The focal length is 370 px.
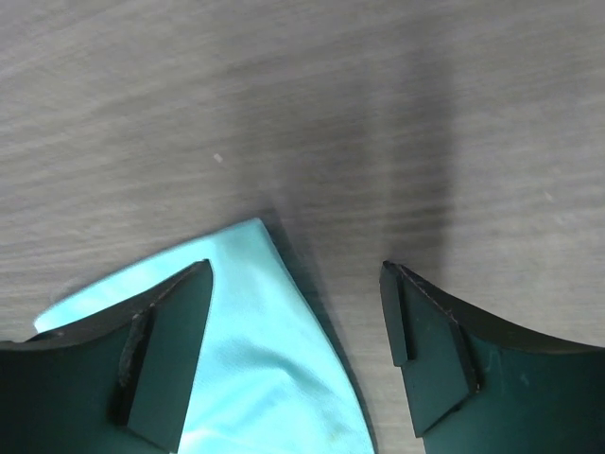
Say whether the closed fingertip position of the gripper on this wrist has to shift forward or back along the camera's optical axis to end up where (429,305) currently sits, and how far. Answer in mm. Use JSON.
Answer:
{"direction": "back", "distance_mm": 53}

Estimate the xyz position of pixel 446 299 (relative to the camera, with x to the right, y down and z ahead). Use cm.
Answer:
(3.9, 2.0, 10.0)

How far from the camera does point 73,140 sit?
17.3cm

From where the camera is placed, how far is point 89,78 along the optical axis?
0.16 meters

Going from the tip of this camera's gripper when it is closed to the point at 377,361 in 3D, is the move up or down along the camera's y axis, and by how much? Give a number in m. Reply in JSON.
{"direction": "down", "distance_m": 0.043}

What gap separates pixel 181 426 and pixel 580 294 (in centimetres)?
14.6

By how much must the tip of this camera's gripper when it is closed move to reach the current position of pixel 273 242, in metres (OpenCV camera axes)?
(-0.010, -0.011, 0.012)

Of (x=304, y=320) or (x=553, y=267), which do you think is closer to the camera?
(x=553, y=267)

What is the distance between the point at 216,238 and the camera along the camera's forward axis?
0.547 feet

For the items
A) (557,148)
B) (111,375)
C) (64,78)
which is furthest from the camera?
(64,78)

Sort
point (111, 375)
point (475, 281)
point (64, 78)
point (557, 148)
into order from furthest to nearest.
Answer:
point (64, 78) > point (475, 281) > point (557, 148) > point (111, 375)

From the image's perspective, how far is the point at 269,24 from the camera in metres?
0.14

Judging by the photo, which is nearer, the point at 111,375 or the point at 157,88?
the point at 111,375

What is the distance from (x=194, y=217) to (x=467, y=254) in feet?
0.38

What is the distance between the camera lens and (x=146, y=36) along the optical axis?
5.86 inches

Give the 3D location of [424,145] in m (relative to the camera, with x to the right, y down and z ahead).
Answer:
(0.044, -0.029, 0.134)

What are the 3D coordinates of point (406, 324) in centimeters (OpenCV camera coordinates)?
(3.2, 3.1, 11.6)

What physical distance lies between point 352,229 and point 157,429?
9.5 cm

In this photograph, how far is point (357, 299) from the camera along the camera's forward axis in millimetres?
159

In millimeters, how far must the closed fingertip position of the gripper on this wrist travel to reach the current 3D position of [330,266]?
16

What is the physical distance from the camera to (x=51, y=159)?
7.09 inches

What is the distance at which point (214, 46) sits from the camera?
14.3cm

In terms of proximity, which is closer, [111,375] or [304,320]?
[111,375]

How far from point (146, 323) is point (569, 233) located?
0.458 feet

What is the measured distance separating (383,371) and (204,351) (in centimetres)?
9.0

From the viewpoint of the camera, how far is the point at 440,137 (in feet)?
0.43

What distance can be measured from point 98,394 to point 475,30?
0.14 m
